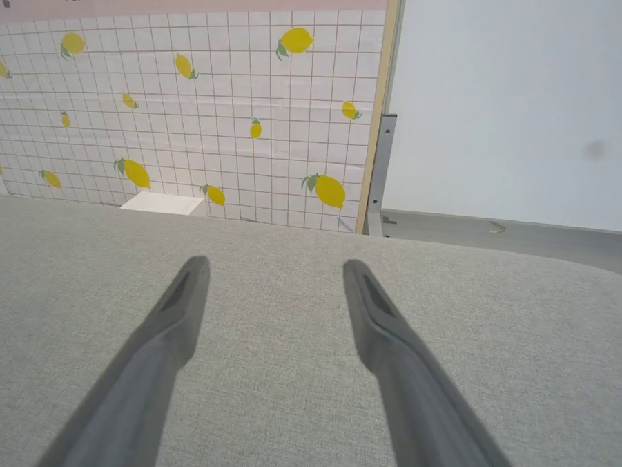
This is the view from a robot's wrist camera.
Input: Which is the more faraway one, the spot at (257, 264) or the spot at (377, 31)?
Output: The spot at (377, 31) is the farther one.
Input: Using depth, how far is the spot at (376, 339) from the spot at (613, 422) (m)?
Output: Estimated: 0.278 meters.
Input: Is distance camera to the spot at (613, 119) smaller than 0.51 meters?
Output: no
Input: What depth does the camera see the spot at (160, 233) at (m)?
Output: Estimated at 0.408 meters.
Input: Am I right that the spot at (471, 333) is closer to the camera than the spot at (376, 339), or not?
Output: no
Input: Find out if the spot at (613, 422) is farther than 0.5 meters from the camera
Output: no
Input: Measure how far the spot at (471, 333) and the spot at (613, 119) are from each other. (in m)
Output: Best guess: 0.978 meters.
